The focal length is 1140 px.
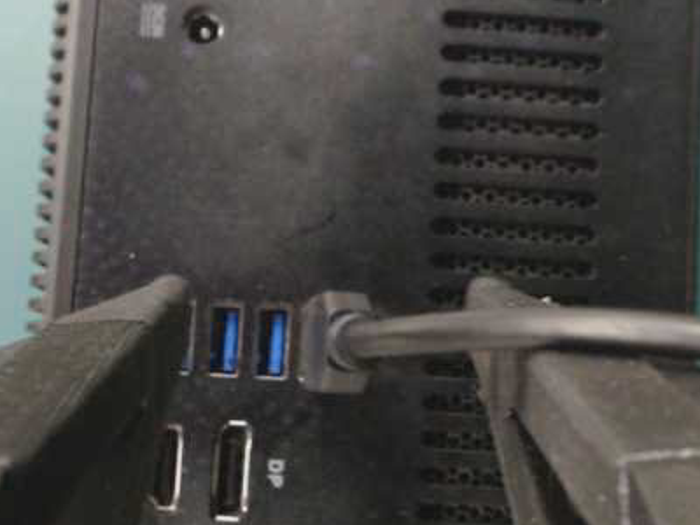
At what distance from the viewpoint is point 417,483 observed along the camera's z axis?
7.72 inches

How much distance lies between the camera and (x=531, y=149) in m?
0.20

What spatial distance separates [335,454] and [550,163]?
6.5cm

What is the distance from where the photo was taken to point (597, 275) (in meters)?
0.20

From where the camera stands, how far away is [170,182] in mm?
199

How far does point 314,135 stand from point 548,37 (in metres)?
0.05

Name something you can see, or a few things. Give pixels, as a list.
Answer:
- USB [335, 342]

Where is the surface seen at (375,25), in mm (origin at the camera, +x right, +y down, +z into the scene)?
(5, -42, 204)

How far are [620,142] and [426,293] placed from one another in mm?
44

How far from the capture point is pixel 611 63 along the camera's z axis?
0.676ft

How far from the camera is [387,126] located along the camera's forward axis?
0.20 metres

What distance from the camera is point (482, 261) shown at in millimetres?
202

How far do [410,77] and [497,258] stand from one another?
3.6 centimetres

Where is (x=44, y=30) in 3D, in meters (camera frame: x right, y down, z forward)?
(-0.103, -0.078, 0.385)

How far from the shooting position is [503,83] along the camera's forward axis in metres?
0.20
